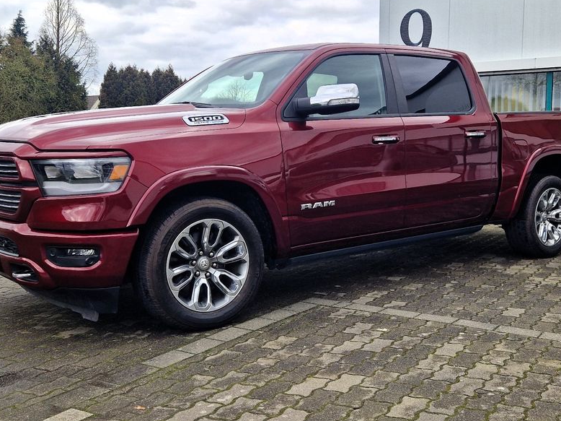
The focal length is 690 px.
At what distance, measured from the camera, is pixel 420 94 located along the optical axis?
573 cm

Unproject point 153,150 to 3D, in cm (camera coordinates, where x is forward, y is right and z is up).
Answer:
(418, -77, 36)

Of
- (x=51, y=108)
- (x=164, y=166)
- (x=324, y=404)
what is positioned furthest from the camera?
(x=51, y=108)

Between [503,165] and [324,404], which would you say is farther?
[503,165]

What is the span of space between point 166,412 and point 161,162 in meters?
1.57

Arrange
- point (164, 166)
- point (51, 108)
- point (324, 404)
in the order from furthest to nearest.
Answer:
point (51, 108) → point (164, 166) → point (324, 404)

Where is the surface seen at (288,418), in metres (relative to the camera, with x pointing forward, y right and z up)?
(3.14, 0.03, -0.94)

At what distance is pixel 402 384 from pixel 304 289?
7.29 ft

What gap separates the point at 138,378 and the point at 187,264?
2.96 feet

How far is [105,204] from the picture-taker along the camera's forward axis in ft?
13.2

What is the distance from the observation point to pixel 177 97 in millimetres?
5583

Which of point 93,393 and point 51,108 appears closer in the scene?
point 93,393

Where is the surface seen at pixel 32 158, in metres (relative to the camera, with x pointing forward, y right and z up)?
(4.05, -1.46, 0.31)

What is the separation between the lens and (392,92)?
18.1 ft

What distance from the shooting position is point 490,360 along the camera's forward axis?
3851mm

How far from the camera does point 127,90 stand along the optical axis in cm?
7755

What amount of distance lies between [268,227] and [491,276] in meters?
2.37

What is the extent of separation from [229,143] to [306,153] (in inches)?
24.6

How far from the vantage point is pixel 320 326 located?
4.57 metres

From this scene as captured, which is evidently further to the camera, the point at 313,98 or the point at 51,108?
the point at 51,108

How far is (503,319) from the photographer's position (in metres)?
4.68

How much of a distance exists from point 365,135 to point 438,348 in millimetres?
1792

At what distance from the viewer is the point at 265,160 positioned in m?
4.64
